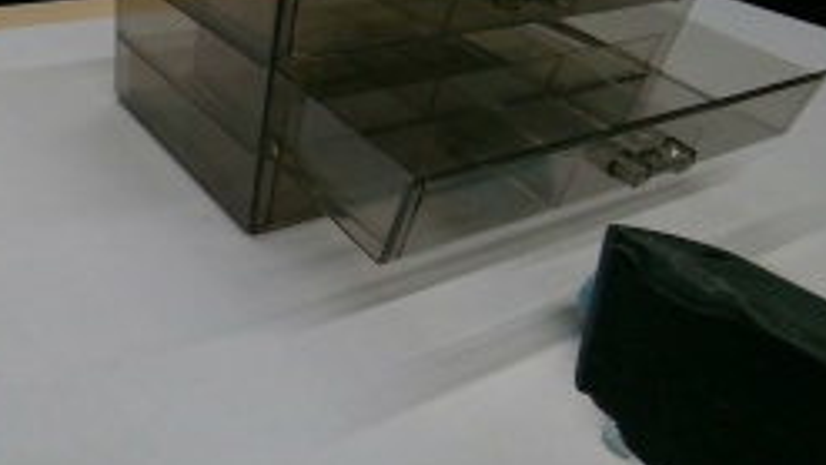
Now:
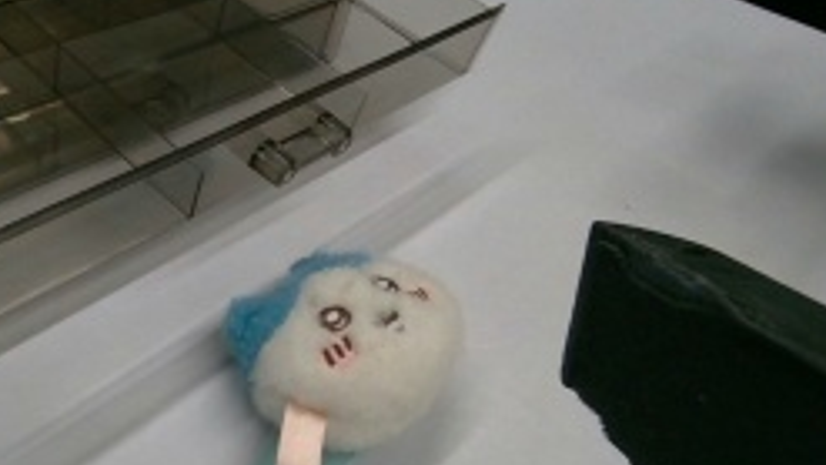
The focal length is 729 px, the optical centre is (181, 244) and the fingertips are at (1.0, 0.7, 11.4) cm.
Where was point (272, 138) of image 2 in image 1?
[628, 149]
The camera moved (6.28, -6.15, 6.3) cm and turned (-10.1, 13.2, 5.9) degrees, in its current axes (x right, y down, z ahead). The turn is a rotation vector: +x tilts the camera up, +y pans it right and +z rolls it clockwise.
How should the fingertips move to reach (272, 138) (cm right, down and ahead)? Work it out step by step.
Match in image 1: (628, 149)
Lens distortion: small
Without the rotation = (628, 149) rotated by (10.1, -13.2, -5.9) degrees = (418, -4)
Shift in x = 418 − 272 = 146 px
Pixels from centre = 418 − 181 = 237 px
Depth = (focal length × move right − pixels from centre × move ahead) / shift = (729 × 6.28 − 237 × 6.3) / 146 = (4578.12 − 1493.1) / 146 = 3085.02 / 146 = 21.1 cm
Right of the camera = (x − centre x) × depth / focal length = (272 − 181) × 21.1 / 729 = 2.6 cm
Down from the camera = (y − centre y) × depth / focal length = (138 − 244) × 21.1 / 729 = -3.1 cm
From the fingertips = (right, down, depth) − fingertips = (2.6, -3.1, 21.1) − (1.0, 0.7, 11.4) = (1.6, -3.8, 9.7) cm
Is that point where the fingertips would close? no
